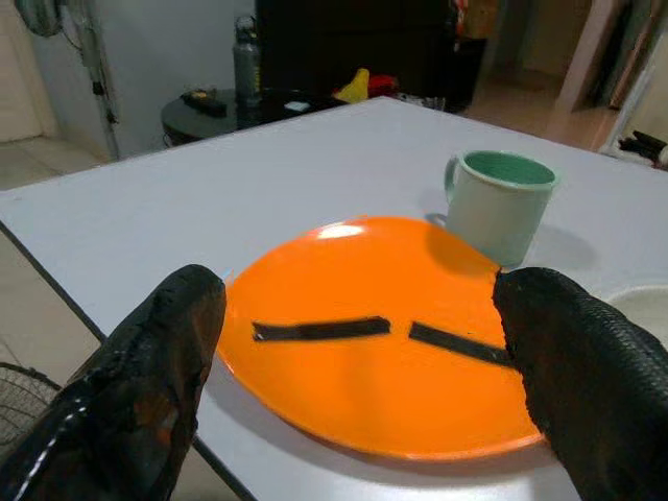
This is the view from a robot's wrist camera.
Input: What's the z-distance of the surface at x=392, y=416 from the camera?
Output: 234 mm
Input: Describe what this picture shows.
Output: Two black gripper fingers reach over a white table holding an orange plate with two dark strips on it and a light green cup, with a room and a small dark table holding a bottle in the background.
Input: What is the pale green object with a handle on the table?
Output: It is a mug.
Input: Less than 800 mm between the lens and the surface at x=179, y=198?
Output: Yep
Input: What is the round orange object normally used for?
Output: Serving or holding food
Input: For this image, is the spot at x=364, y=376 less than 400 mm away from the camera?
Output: Yep
